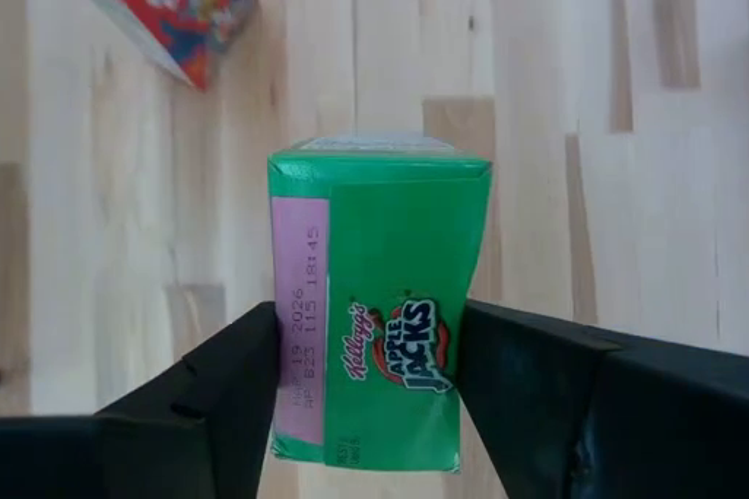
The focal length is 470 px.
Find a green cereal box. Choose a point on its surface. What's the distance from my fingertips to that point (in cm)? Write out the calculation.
Where the fingertips would meet: at (362, 323), depth ≈ 11.0 cm
Green cereal box: at (380, 200), depth ≈ 9.0 cm
Ahead = object depth − fingertip depth = 9.0 − 11.0 = -2.0 cm
Right of the fingertips ≈ 0.2 cm
Down from the fingertips ≈ -2.7 cm
Distance = √(ahead² + right² + down²) = √((-2.0)² + 0.2² + (-2.7)²) = 3.4 cm
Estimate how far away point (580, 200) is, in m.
0.30
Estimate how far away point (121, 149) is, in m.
0.31
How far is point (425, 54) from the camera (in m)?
0.31
